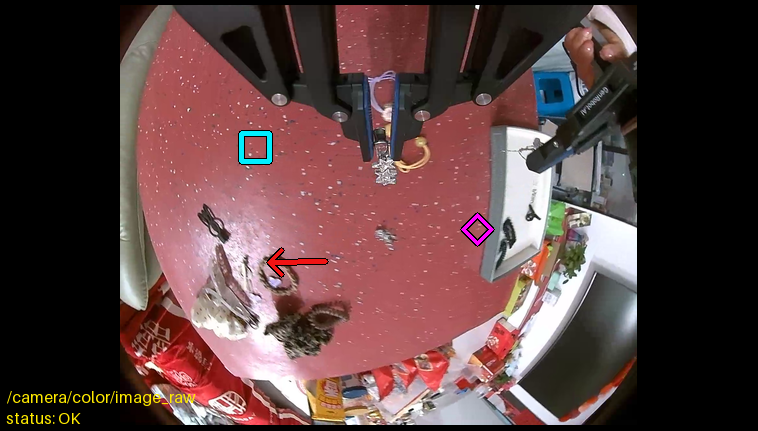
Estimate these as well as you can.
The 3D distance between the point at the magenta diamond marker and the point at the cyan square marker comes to 35.3 cm.
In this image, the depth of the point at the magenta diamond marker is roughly 32.0 cm.
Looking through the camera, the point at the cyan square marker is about 18.0 cm away.
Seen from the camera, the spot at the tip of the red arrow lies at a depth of 20.8 cm.
